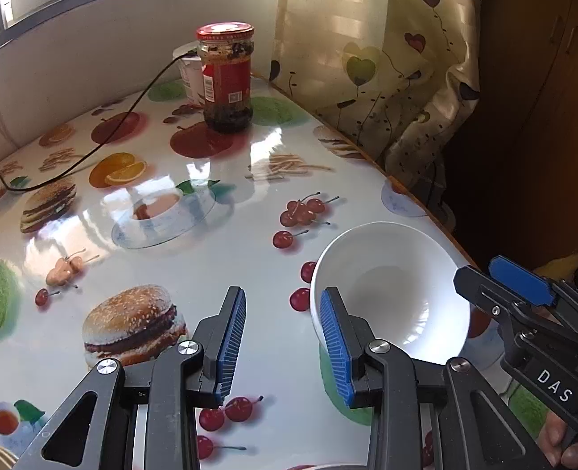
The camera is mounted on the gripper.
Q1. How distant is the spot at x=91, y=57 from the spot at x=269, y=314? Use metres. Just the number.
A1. 0.475

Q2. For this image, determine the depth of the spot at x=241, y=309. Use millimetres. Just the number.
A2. 111

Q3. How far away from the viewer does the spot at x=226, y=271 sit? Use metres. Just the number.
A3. 0.218

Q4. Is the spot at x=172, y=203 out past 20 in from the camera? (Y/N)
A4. N

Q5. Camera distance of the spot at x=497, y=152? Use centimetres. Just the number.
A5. 64.1

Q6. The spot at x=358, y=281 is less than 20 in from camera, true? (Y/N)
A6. Y

